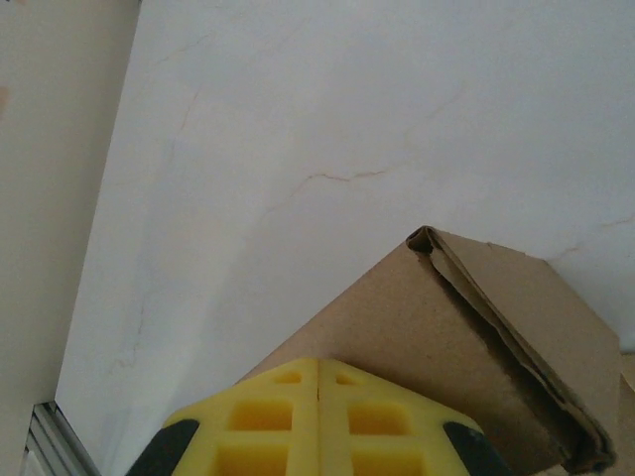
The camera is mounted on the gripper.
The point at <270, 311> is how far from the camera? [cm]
32.9 centimetres
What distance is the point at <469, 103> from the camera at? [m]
0.241 metres
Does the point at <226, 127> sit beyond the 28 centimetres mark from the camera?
yes
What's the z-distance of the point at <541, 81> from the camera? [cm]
21.7 centimetres
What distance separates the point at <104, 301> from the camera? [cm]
52.7 centimetres
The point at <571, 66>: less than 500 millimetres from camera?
yes
